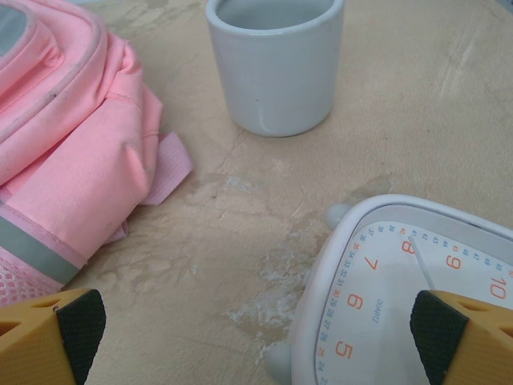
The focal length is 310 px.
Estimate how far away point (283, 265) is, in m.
0.16
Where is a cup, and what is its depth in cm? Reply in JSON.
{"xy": [276, 47], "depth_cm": 15.4}
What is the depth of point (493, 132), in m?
0.20
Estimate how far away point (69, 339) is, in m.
0.08
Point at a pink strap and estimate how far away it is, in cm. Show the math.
Pixel: (173, 166)
Edge pixels: (160, 203), (180, 141)
Apparent size = sqrt((180 - 160)**2 + (203 - 141)**2) = 65 px
Actual size ~ 4.3 cm
Distance from the camera = focal length * actual size / apparent size = 310 * 4.3 / 65 = 20.5 cm
